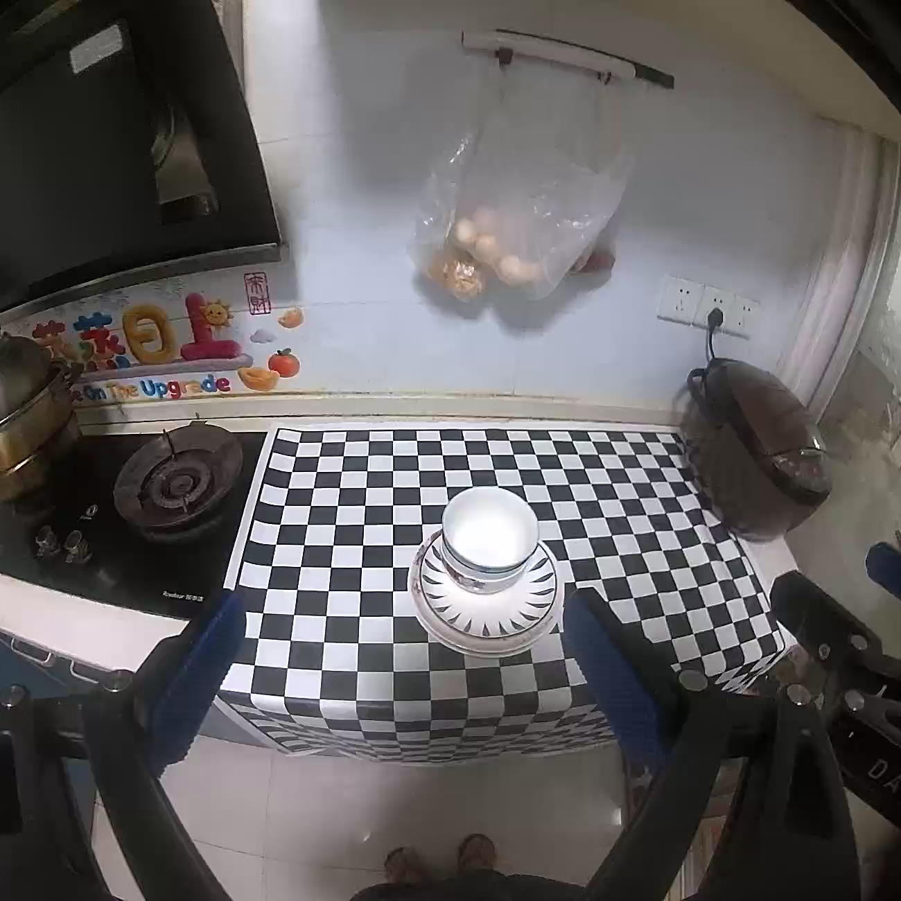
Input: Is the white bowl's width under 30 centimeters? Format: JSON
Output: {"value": true}
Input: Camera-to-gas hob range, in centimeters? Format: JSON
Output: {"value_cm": 65.5}
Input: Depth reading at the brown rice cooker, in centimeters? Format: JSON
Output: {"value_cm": 51.3}
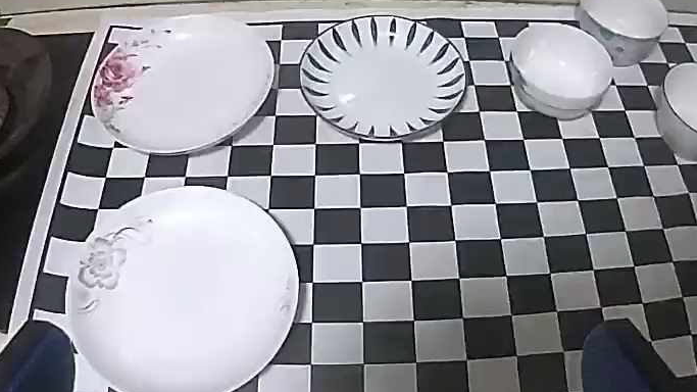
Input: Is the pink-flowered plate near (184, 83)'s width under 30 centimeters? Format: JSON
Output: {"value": true}
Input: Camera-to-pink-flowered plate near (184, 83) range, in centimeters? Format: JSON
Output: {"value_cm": 69.9}
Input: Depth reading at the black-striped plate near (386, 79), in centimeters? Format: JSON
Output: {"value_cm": 69.3}
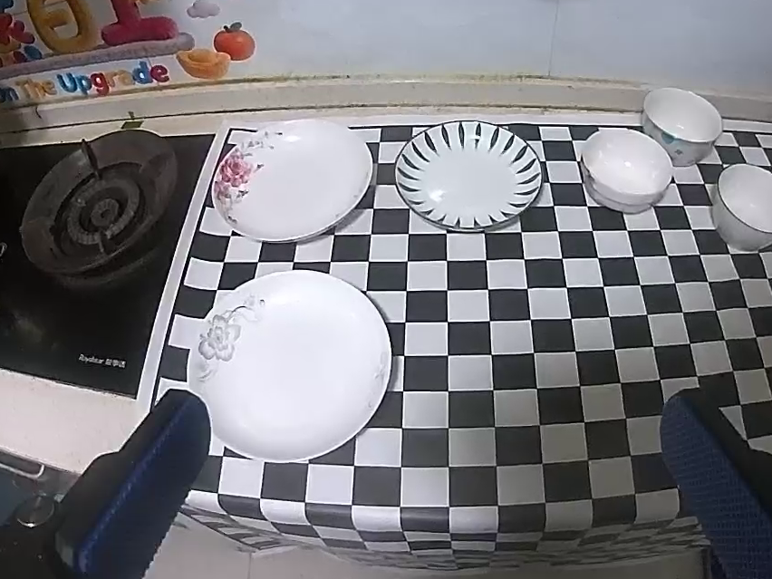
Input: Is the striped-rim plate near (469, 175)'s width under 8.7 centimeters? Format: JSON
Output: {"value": false}
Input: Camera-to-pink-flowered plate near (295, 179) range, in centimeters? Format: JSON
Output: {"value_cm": 70.1}
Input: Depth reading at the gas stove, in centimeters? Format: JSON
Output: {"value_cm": 63.9}
